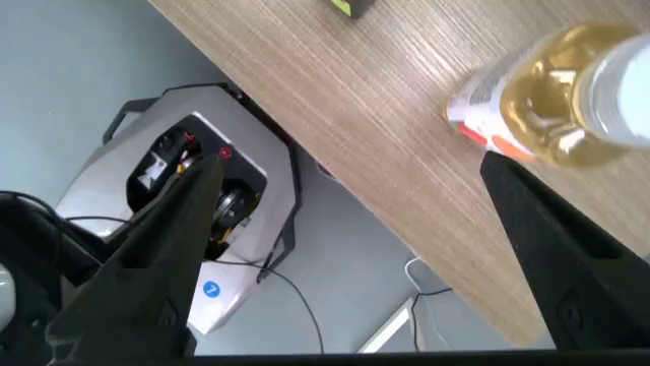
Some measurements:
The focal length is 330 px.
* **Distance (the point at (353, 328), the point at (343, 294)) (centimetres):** 13.1
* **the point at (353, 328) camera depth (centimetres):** 111.9
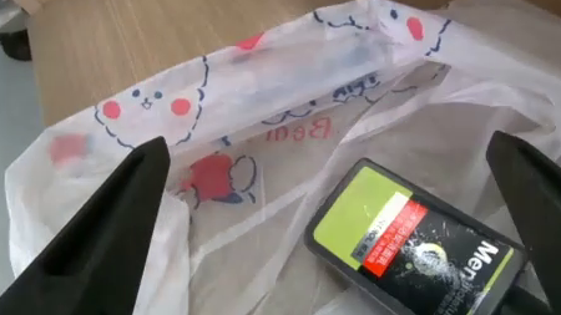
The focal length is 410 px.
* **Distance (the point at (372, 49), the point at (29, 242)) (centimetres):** 22.4
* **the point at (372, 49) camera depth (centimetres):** 25.1
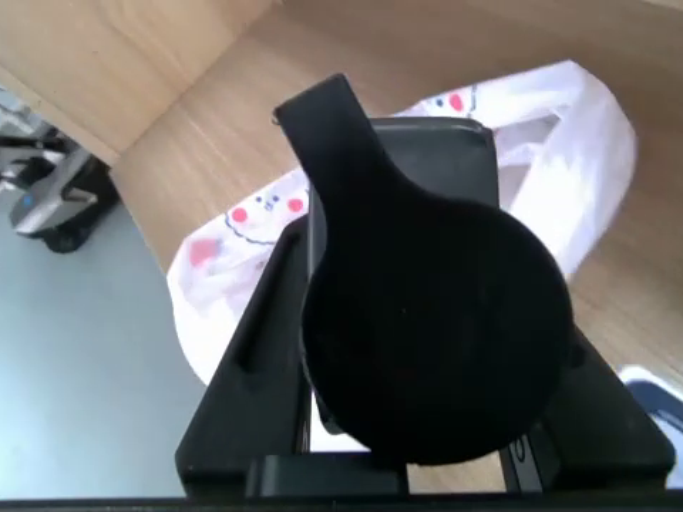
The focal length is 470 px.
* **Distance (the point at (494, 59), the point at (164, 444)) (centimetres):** 131.2
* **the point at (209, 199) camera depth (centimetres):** 51.1
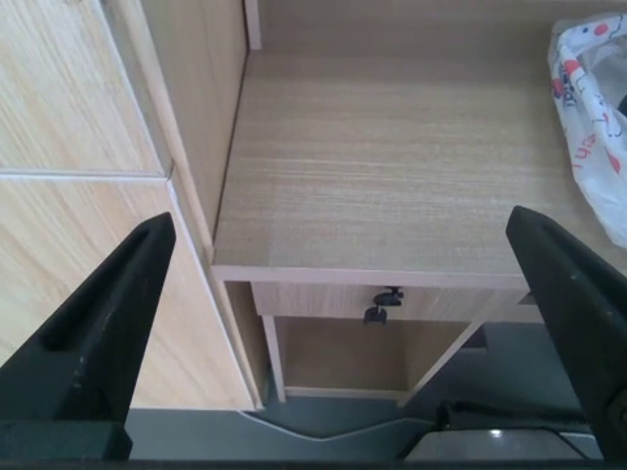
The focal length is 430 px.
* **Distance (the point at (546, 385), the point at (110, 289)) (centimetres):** 118.5
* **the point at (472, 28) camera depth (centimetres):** 62.2
